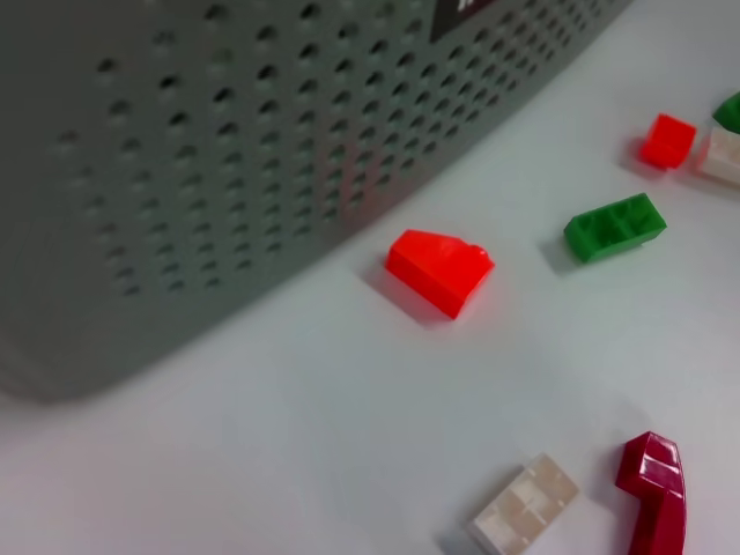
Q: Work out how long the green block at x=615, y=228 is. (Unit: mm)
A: 34 mm
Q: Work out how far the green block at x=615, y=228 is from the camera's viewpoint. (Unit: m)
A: 0.26 m
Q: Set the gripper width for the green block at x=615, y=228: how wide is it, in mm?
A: 17 mm
